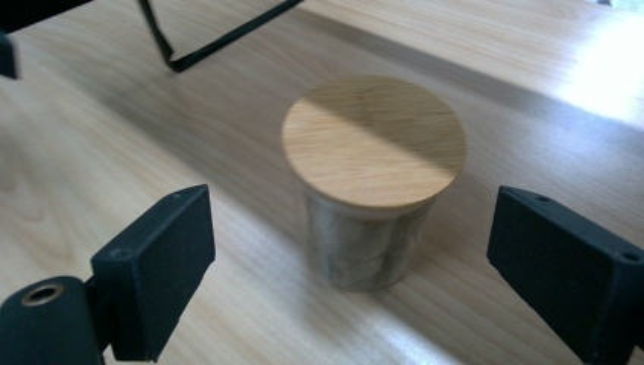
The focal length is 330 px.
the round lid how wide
The breadth of the round lid is about 6.6 cm.
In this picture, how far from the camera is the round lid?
From the lens, the round lid is about 12.1 cm away.
